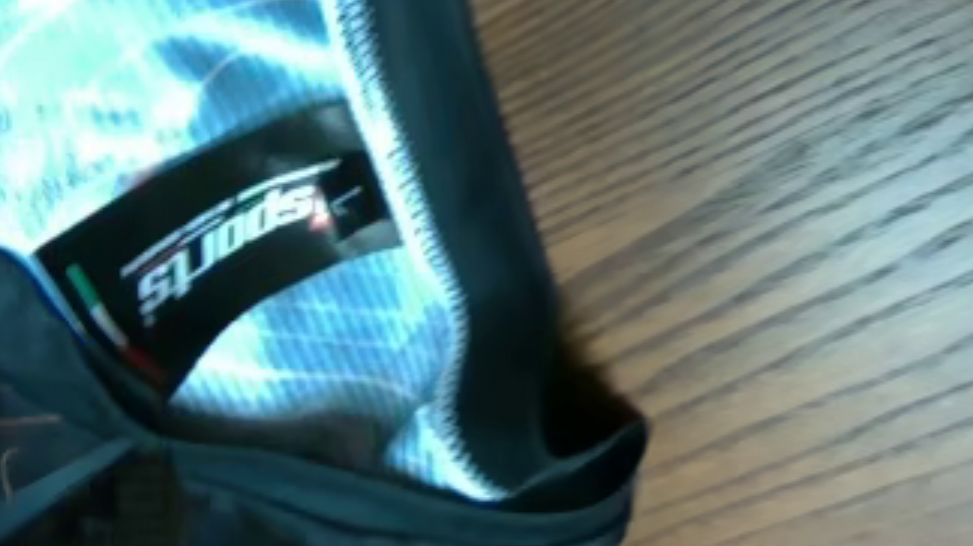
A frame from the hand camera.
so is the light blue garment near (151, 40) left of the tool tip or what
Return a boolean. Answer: true
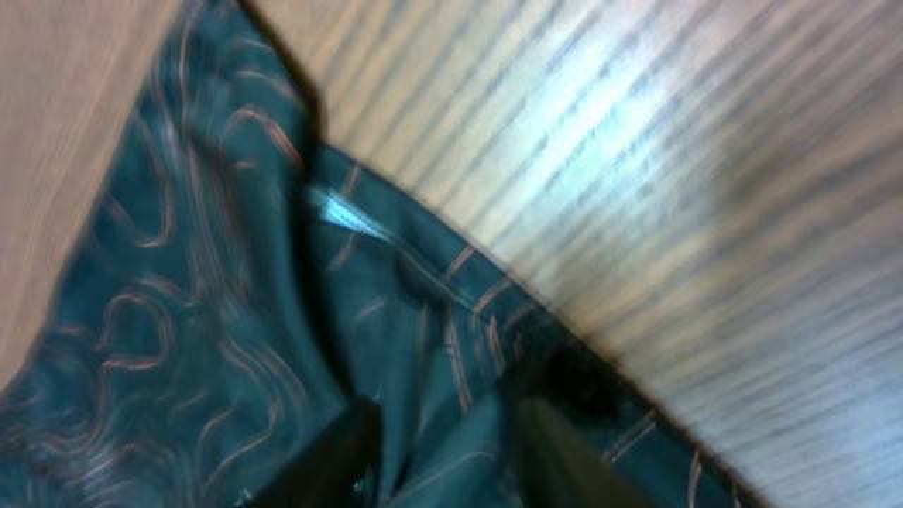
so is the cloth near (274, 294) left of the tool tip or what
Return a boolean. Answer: true
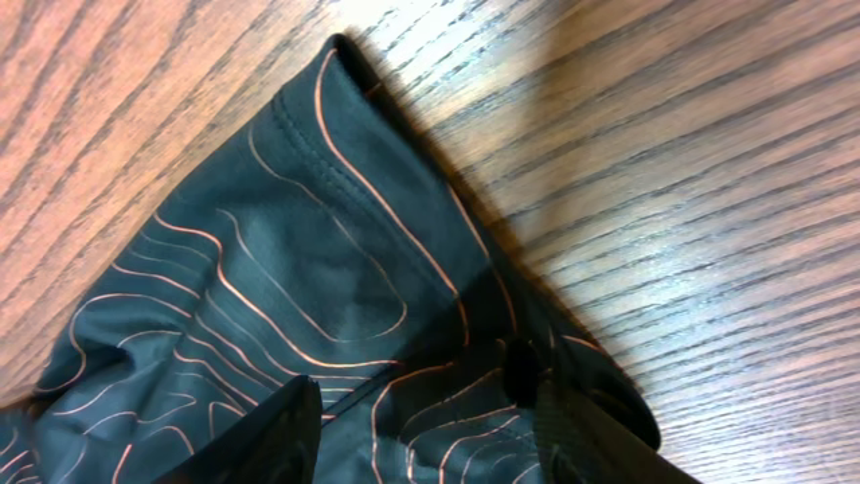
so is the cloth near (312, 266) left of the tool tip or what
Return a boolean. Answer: true
